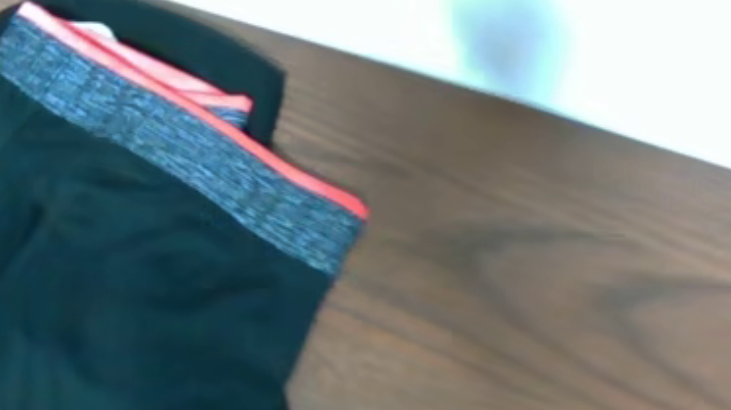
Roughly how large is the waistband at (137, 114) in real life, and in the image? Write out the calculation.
True size ≈ 22.5 cm
Edges: (3, 32), (350, 244)
Apparent size = √((350 - 3)² + (244 - 32)²) = 407 px
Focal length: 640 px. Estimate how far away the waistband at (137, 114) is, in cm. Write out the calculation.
Depth = focal length · true size / apparent size = 640 · 22.5 / 407 = 35.4 cm
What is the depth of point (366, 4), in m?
0.342
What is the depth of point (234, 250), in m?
0.331
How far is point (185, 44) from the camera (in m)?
0.375
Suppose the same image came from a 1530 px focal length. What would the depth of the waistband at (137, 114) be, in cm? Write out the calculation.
Depth = focal length · true size / apparent size = 1530 · 22.5 / 407 = 84.6 cm
